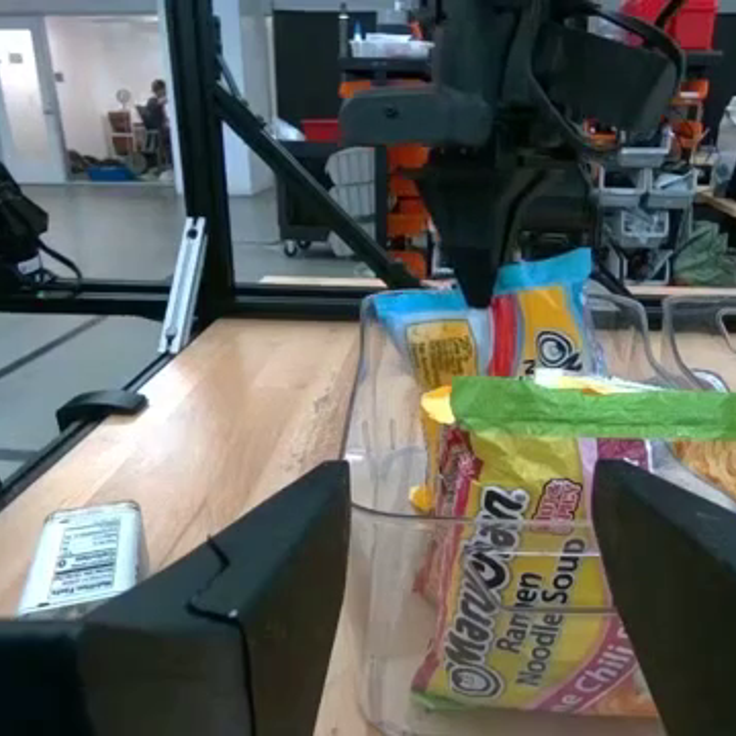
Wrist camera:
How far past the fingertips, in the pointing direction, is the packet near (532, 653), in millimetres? About 73 mm
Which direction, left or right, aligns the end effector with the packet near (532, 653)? Right
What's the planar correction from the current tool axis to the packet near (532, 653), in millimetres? Right: 30 mm; down: 106 mm
